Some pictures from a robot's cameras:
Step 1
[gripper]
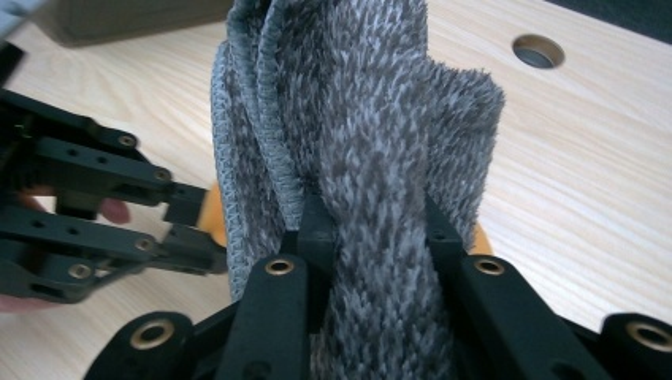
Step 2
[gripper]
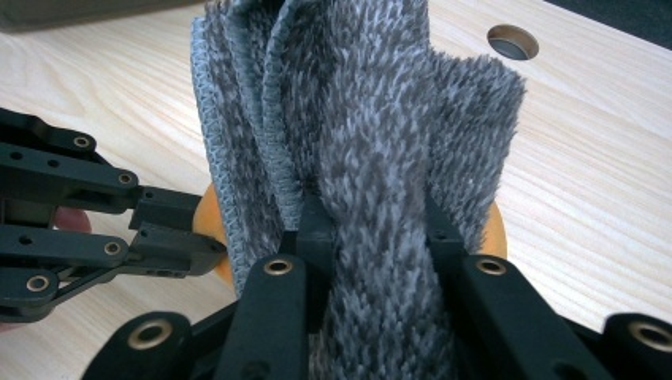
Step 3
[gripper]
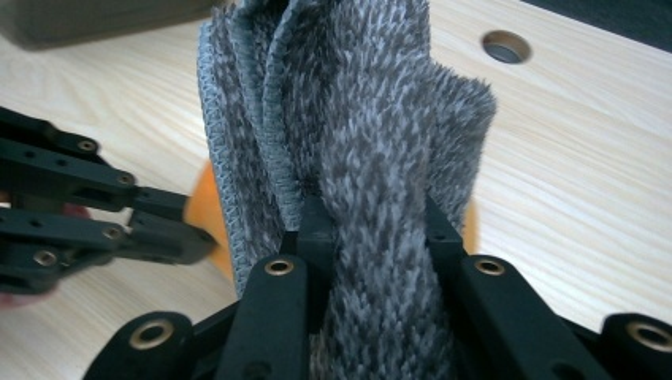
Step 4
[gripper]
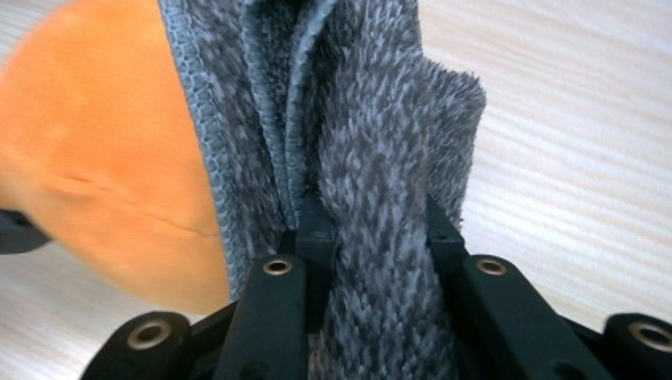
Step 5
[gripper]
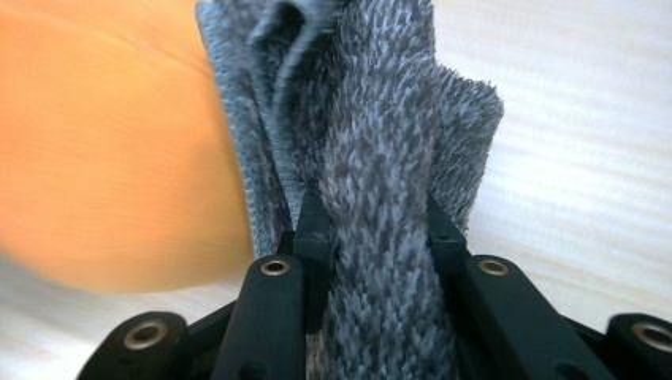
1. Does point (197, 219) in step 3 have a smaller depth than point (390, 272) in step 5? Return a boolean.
False
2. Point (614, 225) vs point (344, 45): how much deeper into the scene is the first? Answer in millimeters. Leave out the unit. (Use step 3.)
162
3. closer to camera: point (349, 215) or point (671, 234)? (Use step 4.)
point (349, 215)
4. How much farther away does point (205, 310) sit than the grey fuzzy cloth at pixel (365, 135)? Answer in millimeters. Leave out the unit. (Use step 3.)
130
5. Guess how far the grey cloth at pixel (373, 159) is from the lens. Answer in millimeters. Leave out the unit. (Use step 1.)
79
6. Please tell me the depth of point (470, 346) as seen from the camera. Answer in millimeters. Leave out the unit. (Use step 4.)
66
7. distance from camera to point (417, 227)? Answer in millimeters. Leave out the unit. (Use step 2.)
74
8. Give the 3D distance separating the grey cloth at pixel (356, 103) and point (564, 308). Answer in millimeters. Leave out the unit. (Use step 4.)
170
